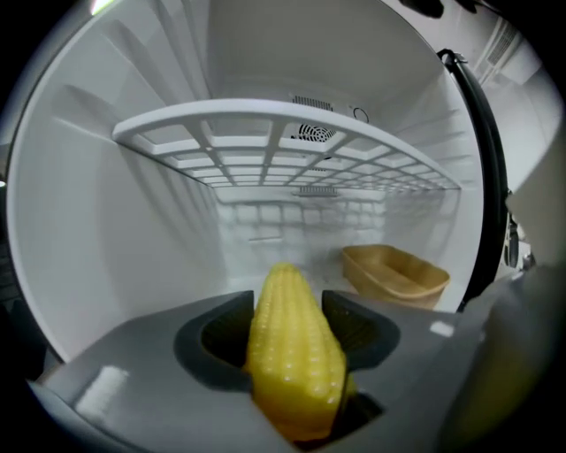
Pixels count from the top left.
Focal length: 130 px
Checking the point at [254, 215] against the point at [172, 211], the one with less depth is the point at [172, 211].
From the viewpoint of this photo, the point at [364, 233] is 0.270 meters away.
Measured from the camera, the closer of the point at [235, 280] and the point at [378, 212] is the point at [235, 280].
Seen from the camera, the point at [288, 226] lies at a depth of 0.228 meters.
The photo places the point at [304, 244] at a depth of 0.239 meters.
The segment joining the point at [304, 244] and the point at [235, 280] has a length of 0.138 meters.
